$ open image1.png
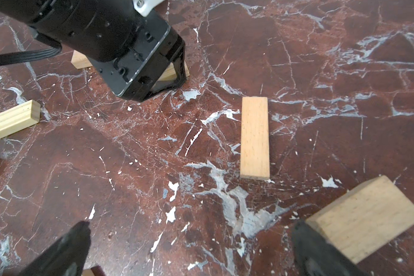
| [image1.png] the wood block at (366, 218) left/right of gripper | Right |
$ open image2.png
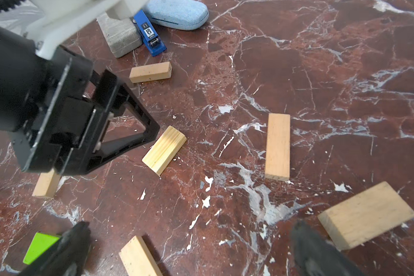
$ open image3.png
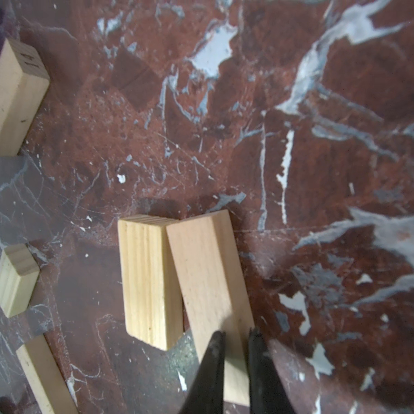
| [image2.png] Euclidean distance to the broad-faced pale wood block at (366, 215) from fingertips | 18 centimeters |
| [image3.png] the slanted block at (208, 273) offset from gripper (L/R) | Left 1 centimeter |
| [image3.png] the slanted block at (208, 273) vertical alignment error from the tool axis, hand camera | Up 2 centimeters |
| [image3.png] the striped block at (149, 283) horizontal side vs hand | Left |
